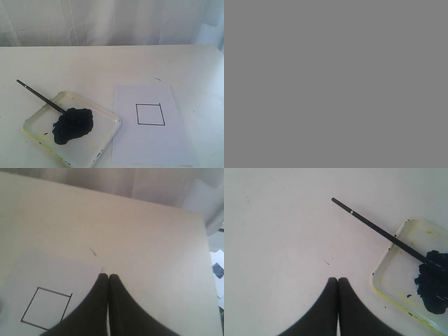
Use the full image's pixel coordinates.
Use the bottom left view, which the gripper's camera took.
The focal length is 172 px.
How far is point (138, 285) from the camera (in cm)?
45.9
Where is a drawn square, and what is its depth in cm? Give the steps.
Pixel: (46, 309)
Edge pixels: (30, 301), (64, 315)
Size in the image = √((64 − 30)² + (315 − 301)²) = 37 px
Physical size ≈ 8.7 cm
Distance = focal length × physical size ÷ size in the image = 172 × 8.7 ÷ 37 = 40.4 cm
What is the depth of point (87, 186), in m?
0.697
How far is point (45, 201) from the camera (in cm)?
62.9
